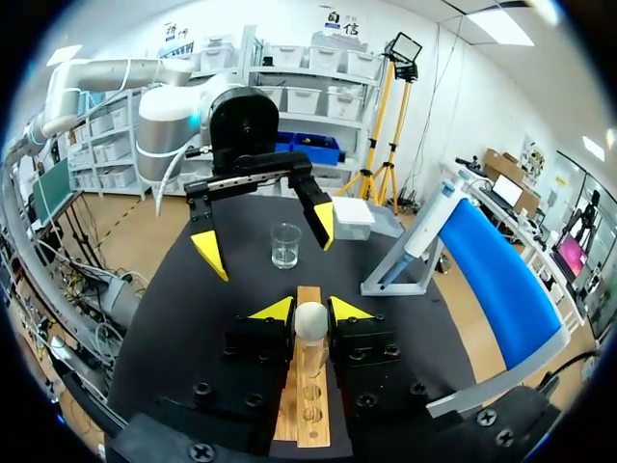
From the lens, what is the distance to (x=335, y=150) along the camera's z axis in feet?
5.48

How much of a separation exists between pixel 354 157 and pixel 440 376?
2133 mm

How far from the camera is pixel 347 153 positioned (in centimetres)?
224.2

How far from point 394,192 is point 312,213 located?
2.14m

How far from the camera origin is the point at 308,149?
1652mm

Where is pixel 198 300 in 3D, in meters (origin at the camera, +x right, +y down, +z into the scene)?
(-0.228, 0.148, 0.340)

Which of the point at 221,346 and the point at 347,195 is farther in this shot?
the point at 347,195

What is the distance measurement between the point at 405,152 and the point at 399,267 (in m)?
2.39

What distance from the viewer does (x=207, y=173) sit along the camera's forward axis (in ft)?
6.02

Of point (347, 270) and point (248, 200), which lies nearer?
point (347, 270)

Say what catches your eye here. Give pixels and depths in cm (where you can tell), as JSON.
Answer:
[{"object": "glass beaker", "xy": [285, 246]}, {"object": "white box", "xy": [353, 214], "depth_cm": 54.6}]

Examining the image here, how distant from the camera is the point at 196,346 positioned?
0.859 ft

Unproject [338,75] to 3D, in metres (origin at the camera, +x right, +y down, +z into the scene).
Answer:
(0.213, -1.232, 1.332)

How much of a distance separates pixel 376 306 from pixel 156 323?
44.8 cm

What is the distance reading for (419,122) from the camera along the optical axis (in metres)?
2.00

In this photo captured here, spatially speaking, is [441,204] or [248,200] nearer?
[441,204]

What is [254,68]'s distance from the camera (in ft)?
4.17

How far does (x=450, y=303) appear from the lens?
4.240 ft
